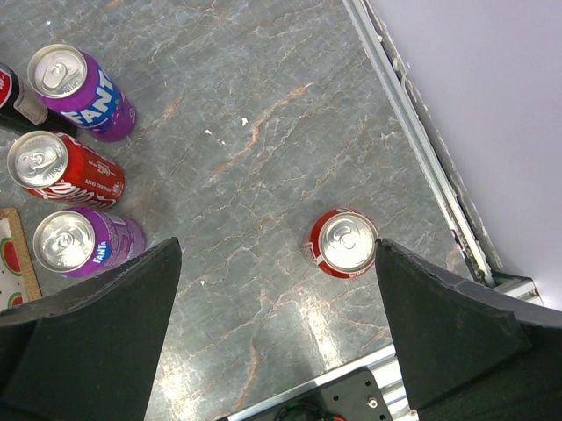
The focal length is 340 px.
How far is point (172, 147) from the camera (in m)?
0.427
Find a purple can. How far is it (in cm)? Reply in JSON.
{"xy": [73, 85], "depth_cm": 31.5}
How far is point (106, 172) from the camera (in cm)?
36.6
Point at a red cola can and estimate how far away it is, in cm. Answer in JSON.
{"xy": [340, 240], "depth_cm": 30.2}
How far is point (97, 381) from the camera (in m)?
0.082
